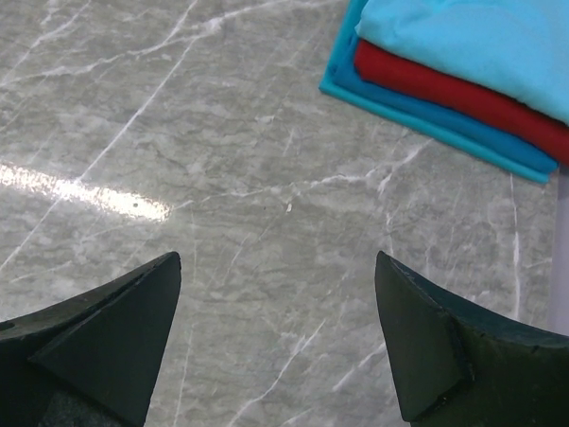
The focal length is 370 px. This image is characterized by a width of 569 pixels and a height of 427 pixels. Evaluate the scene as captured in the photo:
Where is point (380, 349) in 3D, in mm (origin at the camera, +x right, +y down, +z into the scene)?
(82, 117, 315)

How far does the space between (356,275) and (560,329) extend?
206 millimetres

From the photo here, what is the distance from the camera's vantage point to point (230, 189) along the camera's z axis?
321 mm

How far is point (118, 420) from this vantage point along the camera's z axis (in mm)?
97

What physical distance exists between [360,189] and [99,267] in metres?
0.230

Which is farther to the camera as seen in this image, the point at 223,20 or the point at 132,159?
the point at 223,20

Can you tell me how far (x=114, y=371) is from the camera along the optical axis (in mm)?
95

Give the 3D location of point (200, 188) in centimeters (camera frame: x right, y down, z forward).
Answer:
(-7.1, -2.1, 31.8)

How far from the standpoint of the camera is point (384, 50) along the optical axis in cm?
30.6

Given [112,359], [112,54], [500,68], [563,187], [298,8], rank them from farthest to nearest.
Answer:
1. [563,187]
2. [298,8]
3. [112,54]
4. [500,68]
5. [112,359]

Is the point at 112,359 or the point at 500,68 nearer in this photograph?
the point at 112,359

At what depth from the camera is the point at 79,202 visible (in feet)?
0.995

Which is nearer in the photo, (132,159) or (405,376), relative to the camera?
(405,376)

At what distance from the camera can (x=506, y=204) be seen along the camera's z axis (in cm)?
35.5

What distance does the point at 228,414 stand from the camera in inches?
11.45

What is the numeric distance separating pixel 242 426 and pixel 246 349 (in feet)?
0.192

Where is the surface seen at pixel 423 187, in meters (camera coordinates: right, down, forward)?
(0.131, -0.024, 0.346)

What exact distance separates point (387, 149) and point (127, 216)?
239 millimetres

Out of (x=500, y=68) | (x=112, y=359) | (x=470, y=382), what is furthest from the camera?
(x=500, y=68)

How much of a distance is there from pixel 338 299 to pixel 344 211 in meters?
0.077

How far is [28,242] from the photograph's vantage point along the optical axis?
0.961 ft

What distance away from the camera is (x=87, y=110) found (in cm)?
31.7

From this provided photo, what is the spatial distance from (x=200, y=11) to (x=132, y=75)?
0.089 m
